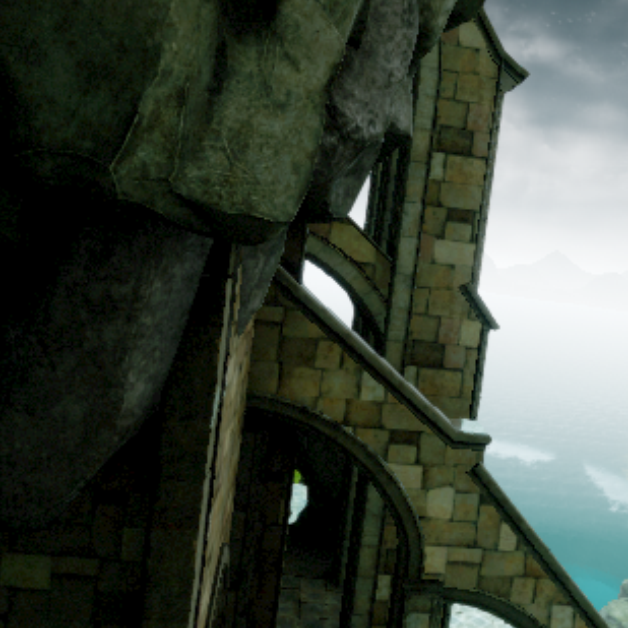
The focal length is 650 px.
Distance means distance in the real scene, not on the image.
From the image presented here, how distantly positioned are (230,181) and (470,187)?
1071cm

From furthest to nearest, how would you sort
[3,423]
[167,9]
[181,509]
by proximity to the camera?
[181,509] > [3,423] > [167,9]

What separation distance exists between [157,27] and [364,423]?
8.27 m

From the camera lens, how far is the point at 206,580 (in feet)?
29.5

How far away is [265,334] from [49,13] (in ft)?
23.5

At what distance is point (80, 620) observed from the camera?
8261mm

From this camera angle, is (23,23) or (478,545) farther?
(478,545)

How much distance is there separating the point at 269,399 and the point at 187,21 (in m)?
7.60

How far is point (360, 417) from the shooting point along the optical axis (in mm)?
12034

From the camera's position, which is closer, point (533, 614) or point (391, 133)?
point (391, 133)

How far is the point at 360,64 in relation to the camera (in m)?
7.99

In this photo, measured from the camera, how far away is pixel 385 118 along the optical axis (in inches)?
334

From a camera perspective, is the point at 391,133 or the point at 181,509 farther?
the point at 391,133

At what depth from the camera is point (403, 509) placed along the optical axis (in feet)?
40.0

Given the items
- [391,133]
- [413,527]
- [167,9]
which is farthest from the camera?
[413,527]

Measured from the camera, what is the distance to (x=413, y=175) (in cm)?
1561

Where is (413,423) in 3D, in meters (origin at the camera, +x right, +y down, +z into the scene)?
(1.92, 2.02, 12.04)

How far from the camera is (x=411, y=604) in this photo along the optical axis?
40.4 feet

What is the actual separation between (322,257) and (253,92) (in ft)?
32.1

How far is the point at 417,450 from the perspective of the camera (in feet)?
39.7

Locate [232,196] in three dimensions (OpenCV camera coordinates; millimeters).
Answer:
(-735, -1143, 6321)

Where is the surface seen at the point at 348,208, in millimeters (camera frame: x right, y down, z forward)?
(534, -1499, 9065)

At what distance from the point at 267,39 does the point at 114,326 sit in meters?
3.20
